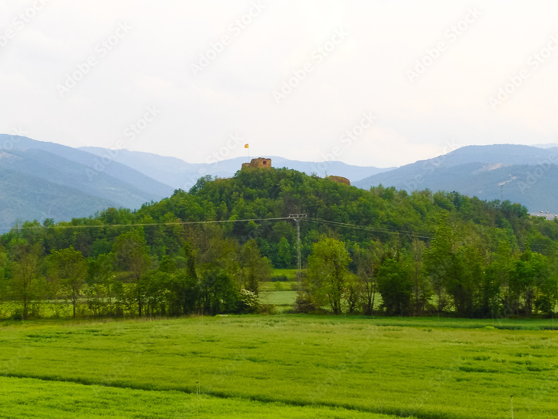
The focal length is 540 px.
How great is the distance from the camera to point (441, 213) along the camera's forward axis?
6228 centimetres

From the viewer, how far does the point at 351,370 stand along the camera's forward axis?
24.7 metres

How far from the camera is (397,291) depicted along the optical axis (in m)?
54.8

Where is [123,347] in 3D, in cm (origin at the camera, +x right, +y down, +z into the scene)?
(-911, 812, 3154)

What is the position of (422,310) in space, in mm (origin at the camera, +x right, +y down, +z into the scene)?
(14487, 10161, 55006)

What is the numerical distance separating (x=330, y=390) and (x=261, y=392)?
267cm

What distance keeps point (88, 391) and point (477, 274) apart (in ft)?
141

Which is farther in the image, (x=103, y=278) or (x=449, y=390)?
(x=103, y=278)

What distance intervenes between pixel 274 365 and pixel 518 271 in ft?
117

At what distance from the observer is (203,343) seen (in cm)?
3264

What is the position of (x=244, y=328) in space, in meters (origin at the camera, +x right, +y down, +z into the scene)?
(-2.64, 9.21, 41.63)

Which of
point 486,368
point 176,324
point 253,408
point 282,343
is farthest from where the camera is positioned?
point 176,324

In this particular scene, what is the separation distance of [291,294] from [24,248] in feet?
130

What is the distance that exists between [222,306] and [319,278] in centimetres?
1081

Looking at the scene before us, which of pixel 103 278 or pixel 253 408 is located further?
pixel 103 278

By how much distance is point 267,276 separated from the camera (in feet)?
217

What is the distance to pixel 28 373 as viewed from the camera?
2452 centimetres

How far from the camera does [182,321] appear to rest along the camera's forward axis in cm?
4822

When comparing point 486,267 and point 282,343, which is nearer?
point 282,343

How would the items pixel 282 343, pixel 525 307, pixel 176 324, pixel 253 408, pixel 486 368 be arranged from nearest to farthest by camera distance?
pixel 253 408
pixel 486 368
pixel 282 343
pixel 176 324
pixel 525 307

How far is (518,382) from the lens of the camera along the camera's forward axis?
22316 millimetres

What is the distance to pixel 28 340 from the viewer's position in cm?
3588

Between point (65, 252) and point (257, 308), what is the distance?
2250 centimetres
